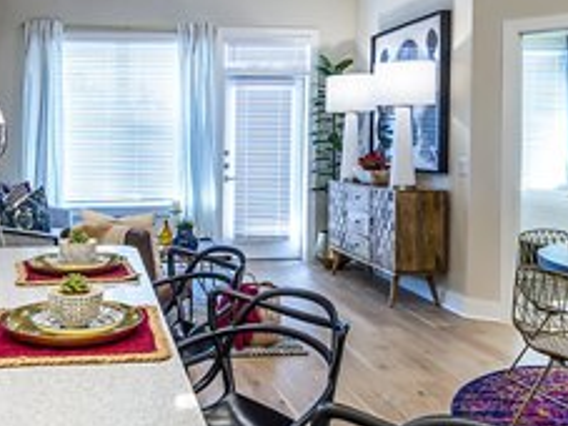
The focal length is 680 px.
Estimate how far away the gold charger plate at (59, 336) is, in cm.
140.5
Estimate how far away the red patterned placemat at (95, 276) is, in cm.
206.8
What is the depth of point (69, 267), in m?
2.119
